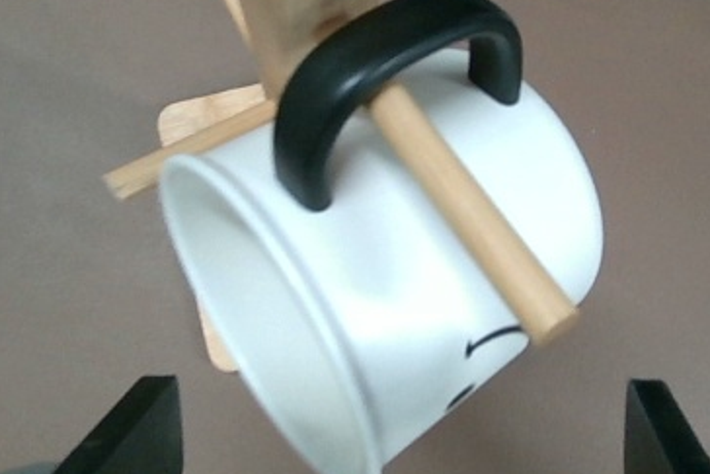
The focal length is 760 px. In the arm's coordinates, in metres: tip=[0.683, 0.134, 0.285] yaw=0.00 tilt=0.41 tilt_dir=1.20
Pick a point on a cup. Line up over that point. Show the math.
Cup: pixel (406, 293)
Going straight down, the gripper lands at: (403, 420)
Offset right in the image ≈ 0.000 m
Offset up in the image ≈ 0.027 m
Image right, in the arm's axes = (cos(yaw), sin(yaw)) = (cos(0.00), sin(0.00)) = (1.000, 0.000)
Image up, in the arm's axes = (-sin(yaw), cos(yaw)) = (0.000, 1.000)
Move = offset right × image right + offset up × image up = 0.000 × (1.000, 0.000) + 0.027 × (0.000, 1.000) = (0.000, 0.027) m
Target = tip + move = (0.683, 0.134) + (0.000, 0.027) = (0.683, 0.161) m
Distance to move = √(0.000² + 0.027²) = 0.027 m
Lined up to begin with (within 0.02 m)? 0.027 ≥ 0.02, so no
